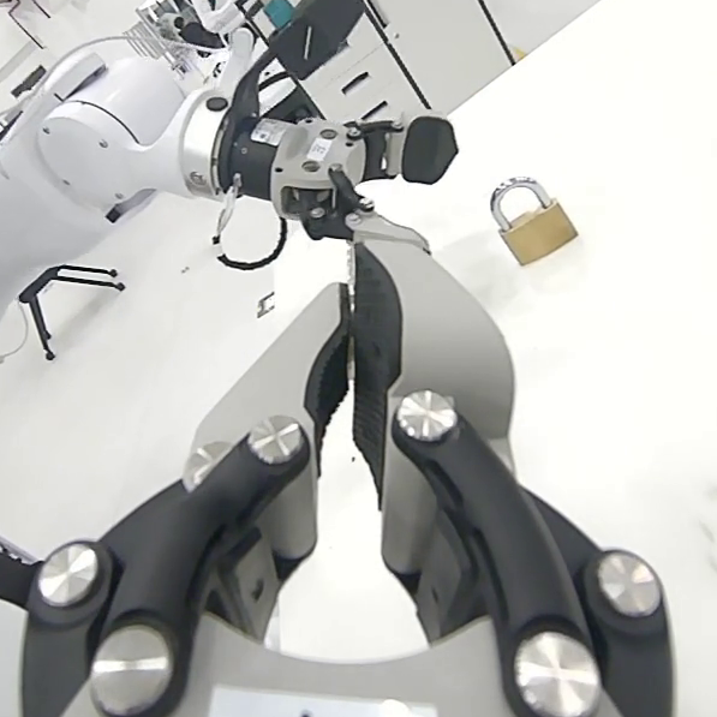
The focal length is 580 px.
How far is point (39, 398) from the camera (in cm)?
333.7
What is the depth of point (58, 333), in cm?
395.6
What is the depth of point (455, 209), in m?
0.519
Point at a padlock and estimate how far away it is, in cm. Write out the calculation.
Pixel: (543, 229)
Endpoints: (501, 233), (555, 201)
Size in pixels = √((555 − 501)² + (233 − 201)²) = 63 px
Physical size ≈ 4.0 cm
Depth = focal length × physical size / size in pixels = 580 × 4.0 / 63 = 36.8 cm
